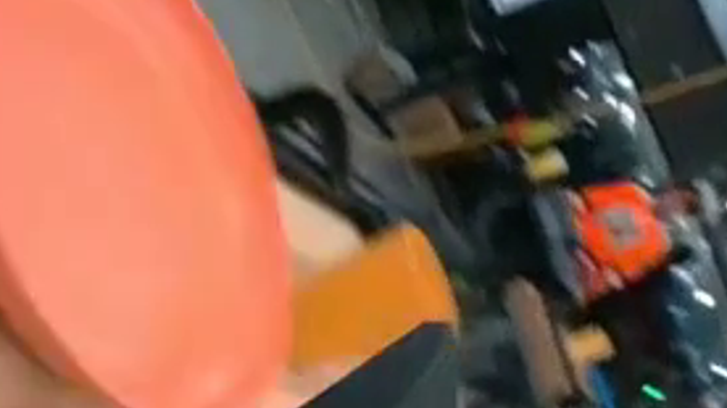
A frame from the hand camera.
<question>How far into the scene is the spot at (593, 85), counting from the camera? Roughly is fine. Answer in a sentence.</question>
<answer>The spot at (593, 85) is at a depth of 183 in.</answer>
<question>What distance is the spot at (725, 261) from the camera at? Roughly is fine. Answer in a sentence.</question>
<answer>Measured from the camera, the spot at (725, 261) is 172 in away.</answer>
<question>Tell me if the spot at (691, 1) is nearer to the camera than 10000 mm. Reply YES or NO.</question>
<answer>YES</answer>
